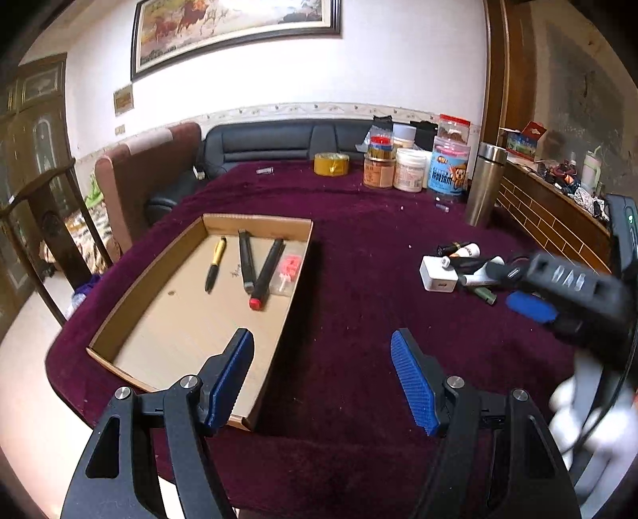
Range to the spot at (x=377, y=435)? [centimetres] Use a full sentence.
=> Looking through the camera, the spot at (x=377, y=435) is about 16.3 cm away.
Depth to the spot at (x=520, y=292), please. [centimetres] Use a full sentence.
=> The spot at (x=520, y=292) is at a depth of 19.4 cm.
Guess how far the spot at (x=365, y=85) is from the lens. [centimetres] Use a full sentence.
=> The spot at (x=365, y=85) appears at a camera distance of 135.9 cm.
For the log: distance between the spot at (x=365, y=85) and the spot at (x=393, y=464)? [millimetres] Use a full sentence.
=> Going straight from the spot at (x=365, y=85) to the spot at (x=393, y=464) covers 1923 mm.
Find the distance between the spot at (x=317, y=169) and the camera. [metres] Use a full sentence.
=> From the lens, the spot at (x=317, y=169) is about 0.681 m away.
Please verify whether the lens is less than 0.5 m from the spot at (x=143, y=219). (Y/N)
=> N
